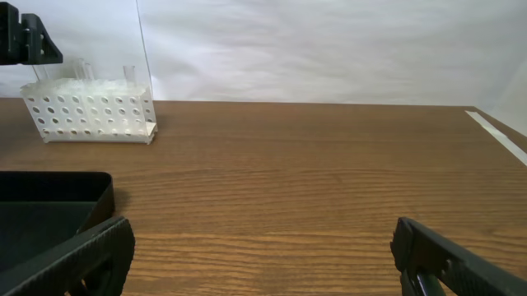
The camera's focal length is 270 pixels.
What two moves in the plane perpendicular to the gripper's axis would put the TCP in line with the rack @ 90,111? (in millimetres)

You'd move 276 mm to the left and 72 mm down.

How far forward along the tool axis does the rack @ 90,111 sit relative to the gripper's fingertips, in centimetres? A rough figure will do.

32 cm more.

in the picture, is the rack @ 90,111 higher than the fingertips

Yes.

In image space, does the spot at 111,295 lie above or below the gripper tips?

The spot at 111,295 appears below the gripper tips in the picture.

